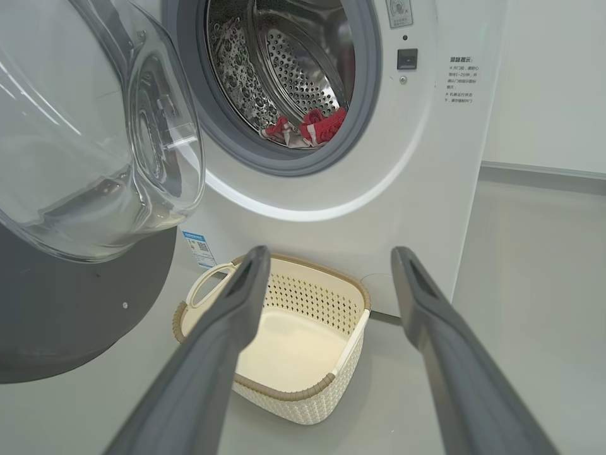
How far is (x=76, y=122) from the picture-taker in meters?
0.23

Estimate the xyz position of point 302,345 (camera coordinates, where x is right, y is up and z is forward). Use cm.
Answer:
(-0.1, -21.5, 57.0)

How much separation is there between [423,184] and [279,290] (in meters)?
0.35

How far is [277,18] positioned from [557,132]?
0.76m

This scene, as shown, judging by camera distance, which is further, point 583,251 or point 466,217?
point 583,251

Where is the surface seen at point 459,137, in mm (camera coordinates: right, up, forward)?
(174, 100, 336)

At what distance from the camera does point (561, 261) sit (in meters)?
0.65

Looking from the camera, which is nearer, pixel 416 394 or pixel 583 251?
pixel 416 394

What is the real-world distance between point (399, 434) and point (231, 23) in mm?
815

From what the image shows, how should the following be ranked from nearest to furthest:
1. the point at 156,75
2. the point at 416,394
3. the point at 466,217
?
1. the point at 156,75
2. the point at 466,217
3. the point at 416,394

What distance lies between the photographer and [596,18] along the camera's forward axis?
1.982ft

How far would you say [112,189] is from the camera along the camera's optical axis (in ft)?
0.80

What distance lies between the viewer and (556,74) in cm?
69.9

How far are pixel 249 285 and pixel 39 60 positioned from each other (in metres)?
0.25

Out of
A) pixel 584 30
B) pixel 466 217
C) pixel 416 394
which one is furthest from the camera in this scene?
pixel 584 30

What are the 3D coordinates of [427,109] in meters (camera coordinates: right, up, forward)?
(0.137, 0.130, 0.336)

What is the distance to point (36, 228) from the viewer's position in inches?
8.95

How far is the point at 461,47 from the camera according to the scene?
0.29 meters

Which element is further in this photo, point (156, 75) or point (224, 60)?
point (224, 60)

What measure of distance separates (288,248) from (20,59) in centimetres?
43.0

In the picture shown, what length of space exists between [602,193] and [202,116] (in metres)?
1.05

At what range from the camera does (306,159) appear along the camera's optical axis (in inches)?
18.12

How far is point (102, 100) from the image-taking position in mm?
250
